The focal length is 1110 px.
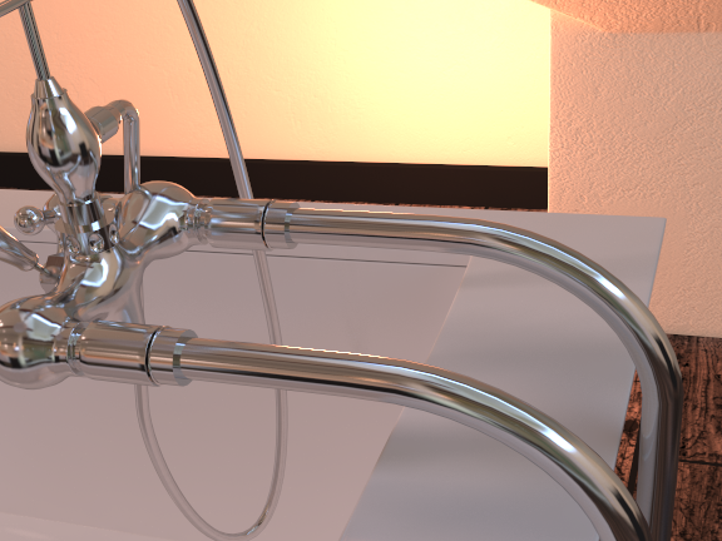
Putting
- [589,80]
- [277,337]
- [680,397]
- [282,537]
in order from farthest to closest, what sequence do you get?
[589,80]
[282,537]
[277,337]
[680,397]

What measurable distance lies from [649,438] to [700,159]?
128cm

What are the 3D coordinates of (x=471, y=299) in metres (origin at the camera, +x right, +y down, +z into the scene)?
(0.09, 0.02, 0.87)

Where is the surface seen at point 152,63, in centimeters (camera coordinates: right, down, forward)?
(-51, -50, 270)

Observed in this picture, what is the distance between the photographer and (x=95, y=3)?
266cm

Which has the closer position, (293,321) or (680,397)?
(680,397)

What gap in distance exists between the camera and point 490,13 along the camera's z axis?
241 centimetres

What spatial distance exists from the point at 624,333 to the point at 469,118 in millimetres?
1944

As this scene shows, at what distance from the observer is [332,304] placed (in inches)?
39.8

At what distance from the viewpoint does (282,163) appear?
2717mm

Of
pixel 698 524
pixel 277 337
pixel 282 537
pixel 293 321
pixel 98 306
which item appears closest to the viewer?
pixel 98 306

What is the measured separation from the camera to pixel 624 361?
0.78 m

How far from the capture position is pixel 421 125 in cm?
259

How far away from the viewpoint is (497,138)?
255cm

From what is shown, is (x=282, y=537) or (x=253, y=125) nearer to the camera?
(x=282, y=537)

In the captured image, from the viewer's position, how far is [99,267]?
0.61 metres

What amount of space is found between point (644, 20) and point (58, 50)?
5.10ft

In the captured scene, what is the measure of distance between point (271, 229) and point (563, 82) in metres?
1.29

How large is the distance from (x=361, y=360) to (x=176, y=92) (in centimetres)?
231

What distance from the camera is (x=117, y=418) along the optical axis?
1.17m

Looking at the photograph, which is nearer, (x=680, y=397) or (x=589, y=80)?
(x=680, y=397)

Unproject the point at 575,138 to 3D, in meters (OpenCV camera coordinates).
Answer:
(0.36, -0.22, 1.91)

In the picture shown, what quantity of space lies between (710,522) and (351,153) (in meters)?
1.35
